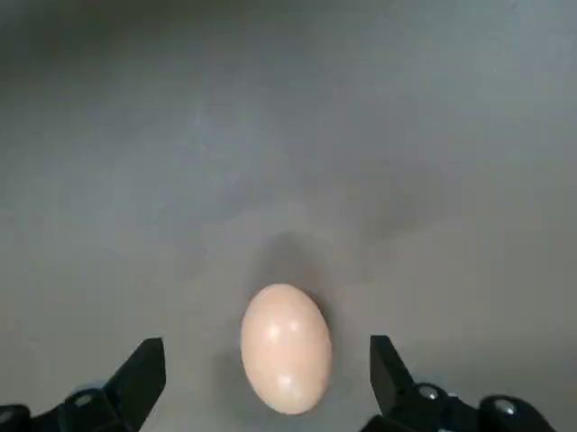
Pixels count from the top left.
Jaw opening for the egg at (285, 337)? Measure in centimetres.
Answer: About 4.0 centimetres.
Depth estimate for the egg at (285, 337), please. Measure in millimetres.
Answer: About 145 millimetres.
